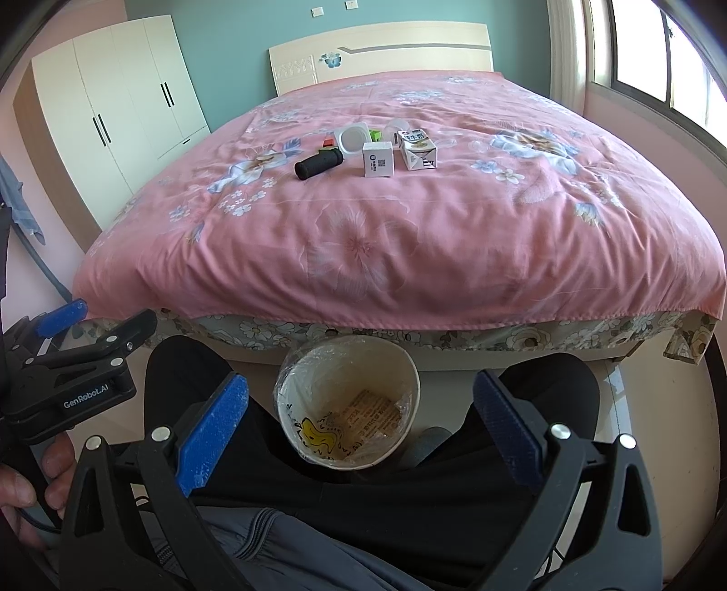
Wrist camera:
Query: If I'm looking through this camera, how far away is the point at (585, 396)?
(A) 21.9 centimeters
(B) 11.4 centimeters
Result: A
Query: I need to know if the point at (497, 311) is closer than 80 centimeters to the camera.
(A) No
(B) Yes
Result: B
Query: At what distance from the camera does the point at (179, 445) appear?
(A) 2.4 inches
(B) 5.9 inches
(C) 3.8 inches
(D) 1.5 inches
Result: A
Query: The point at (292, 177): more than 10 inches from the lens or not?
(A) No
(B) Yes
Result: B
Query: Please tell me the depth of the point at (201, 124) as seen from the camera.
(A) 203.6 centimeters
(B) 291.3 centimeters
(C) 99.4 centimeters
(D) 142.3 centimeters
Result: A
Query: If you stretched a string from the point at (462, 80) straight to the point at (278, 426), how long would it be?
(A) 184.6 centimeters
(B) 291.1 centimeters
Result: A
